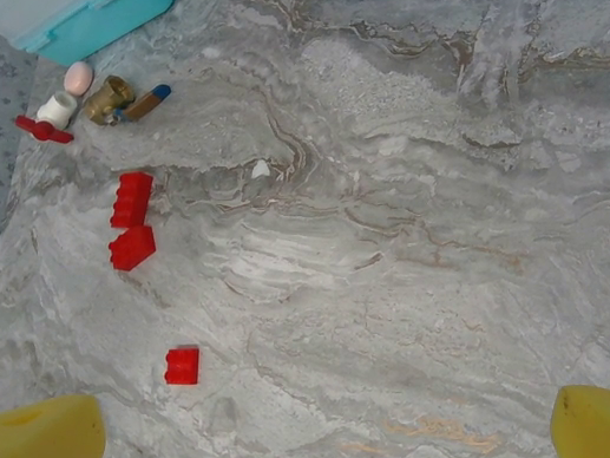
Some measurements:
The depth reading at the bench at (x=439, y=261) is 31.3 centimeters.
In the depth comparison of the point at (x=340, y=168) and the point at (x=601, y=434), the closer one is the point at (x=601, y=434).
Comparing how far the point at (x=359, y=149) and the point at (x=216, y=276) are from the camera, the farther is the point at (x=216, y=276).
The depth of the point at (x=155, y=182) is 52.3 centimeters.
